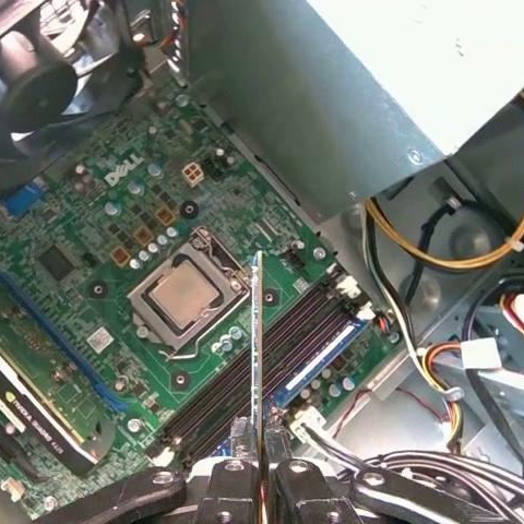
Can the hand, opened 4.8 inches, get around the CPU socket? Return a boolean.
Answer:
true
